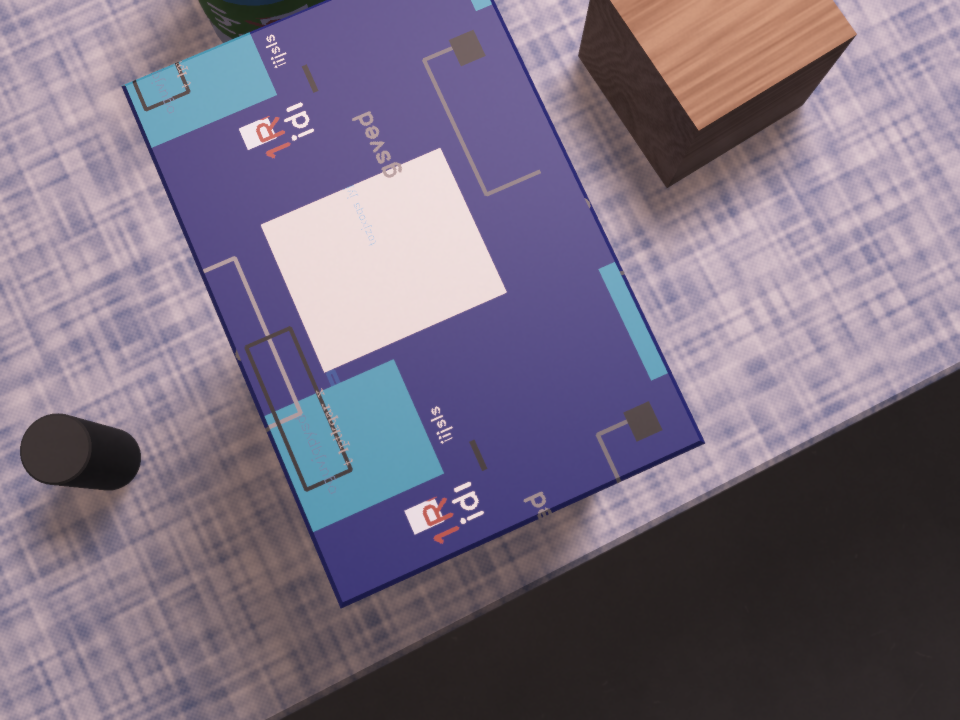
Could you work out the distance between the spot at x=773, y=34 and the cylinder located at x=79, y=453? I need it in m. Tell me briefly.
I get 0.214 m.
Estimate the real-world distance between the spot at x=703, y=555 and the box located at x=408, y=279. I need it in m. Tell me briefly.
0.903 m
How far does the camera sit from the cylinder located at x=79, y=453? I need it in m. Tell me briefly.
The depth is 0.289 m.
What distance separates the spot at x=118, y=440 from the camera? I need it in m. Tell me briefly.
0.315 m from the camera.
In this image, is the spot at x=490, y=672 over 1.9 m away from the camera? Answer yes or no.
No.
